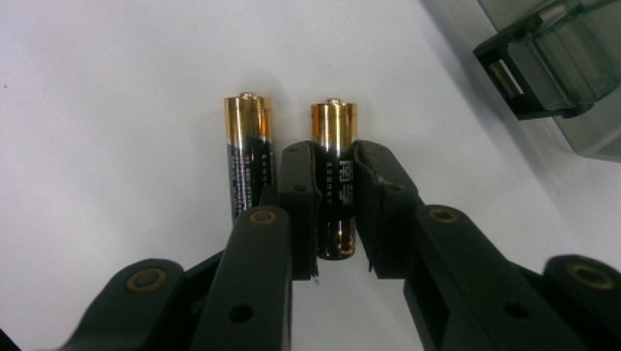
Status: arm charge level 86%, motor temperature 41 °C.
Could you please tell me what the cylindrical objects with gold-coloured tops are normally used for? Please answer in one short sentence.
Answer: They are normally used to supply electrical power to small devices.
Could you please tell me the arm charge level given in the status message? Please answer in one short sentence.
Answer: The arm charge level is 86%.
Can you tell if the battery at 337,182 is more than 190 mm away from the camera?
Answer: Nope.
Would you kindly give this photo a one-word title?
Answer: Batteries
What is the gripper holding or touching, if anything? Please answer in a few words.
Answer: A black and gold battery.
